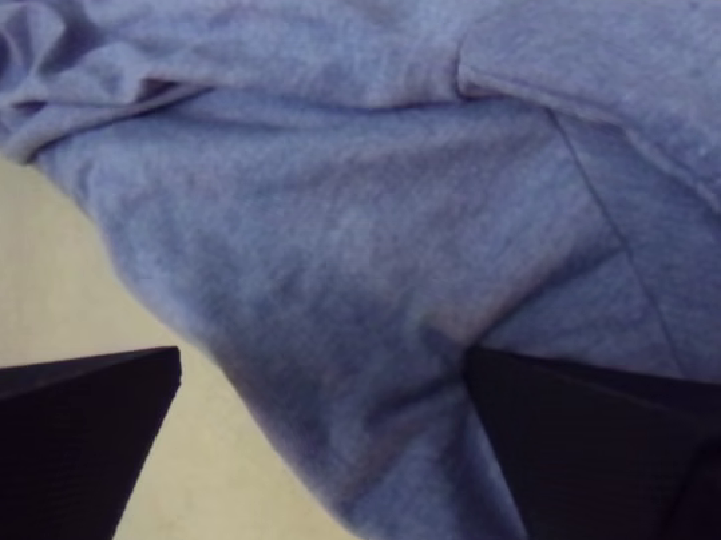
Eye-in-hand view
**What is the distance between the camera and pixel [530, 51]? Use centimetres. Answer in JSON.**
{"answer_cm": 8.7}

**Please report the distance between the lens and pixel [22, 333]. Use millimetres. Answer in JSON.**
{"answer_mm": 225}

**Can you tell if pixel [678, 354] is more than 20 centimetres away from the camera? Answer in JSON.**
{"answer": false}

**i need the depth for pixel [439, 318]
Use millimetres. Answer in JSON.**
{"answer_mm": 106}

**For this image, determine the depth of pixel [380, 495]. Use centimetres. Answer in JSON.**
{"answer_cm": 11.2}

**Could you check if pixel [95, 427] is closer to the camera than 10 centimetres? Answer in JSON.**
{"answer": true}

